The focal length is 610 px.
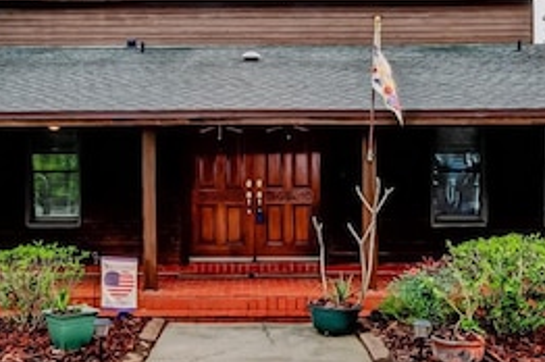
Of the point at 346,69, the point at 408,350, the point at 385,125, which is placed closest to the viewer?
the point at 408,350

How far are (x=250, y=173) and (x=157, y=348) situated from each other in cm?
367

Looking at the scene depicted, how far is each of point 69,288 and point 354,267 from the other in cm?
427

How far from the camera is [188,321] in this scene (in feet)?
21.6

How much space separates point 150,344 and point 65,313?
0.86m

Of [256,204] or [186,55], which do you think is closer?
[256,204]

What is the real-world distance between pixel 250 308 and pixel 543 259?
3.03 m

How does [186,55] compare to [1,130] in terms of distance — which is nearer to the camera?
[1,130]

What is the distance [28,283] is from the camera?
5556 mm

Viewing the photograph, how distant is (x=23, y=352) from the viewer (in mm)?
5086

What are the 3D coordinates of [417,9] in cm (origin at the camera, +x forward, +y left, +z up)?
(1170, -273, 327)

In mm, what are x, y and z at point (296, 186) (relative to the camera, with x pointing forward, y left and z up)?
(8704, -325, -76)

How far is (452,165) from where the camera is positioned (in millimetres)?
8840

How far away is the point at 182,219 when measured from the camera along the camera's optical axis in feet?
28.2

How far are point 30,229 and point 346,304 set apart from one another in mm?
4898

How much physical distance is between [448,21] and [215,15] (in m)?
4.43

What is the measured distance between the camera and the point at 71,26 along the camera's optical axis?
1140cm

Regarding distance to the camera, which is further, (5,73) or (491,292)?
(5,73)

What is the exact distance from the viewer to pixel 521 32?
463 inches

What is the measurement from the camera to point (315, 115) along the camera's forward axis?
6865 millimetres

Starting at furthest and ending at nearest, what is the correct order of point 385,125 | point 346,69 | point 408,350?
point 346,69 → point 385,125 → point 408,350

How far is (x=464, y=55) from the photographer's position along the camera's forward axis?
10.6m

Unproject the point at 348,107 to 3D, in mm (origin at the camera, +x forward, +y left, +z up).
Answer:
(7056, -863, 853)
